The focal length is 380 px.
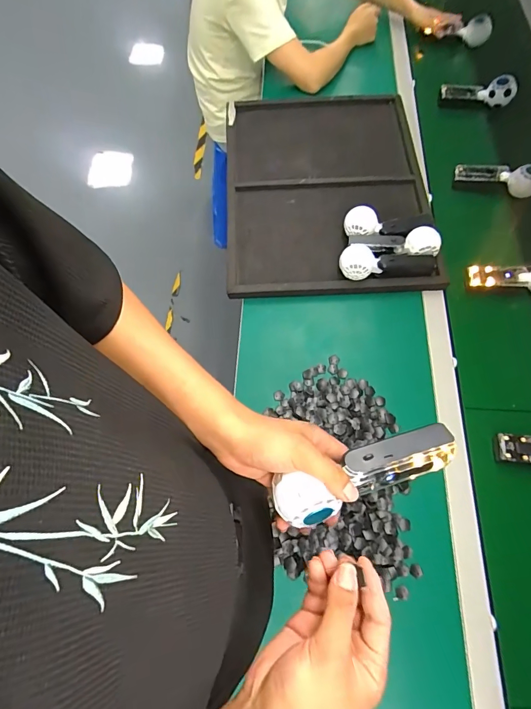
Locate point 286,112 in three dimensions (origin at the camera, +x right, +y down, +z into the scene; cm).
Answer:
(4.8, -55.9, 88.5)

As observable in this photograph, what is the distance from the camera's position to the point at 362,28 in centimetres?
94.5

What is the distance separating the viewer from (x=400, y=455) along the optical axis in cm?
34.7

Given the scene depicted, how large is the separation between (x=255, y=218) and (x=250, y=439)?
57.7cm

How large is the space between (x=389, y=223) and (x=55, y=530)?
2.376 feet

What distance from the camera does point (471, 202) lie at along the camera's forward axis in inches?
32.38

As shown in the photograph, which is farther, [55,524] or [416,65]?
[416,65]

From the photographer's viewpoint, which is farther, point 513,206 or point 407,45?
point 407,45

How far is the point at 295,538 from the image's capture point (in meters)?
0.567

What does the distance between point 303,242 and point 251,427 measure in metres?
0.521

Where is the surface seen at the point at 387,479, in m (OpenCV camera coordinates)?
(0.114, 0.116, 0.355)

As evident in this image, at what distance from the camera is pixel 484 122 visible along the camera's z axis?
0.909m

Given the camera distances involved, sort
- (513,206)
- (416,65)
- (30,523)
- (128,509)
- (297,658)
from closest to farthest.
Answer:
1. (30,523)
2. (128,509)
3. (297,658)
4. (513,206)
5. (416,65)

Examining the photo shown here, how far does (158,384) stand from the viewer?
0.325m

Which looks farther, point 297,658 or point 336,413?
point 336,413

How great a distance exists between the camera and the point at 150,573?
207 mm

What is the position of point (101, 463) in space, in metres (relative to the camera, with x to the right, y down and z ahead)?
(-0.083, 0.055, 0.193)

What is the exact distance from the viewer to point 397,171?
80.5cm

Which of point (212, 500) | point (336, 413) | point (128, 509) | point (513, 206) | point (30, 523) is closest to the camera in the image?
point (30, 523)

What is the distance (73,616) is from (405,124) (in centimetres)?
96.9

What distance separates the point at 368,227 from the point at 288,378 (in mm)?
329

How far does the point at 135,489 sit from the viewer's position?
0.212 m

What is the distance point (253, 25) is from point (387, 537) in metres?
1.053
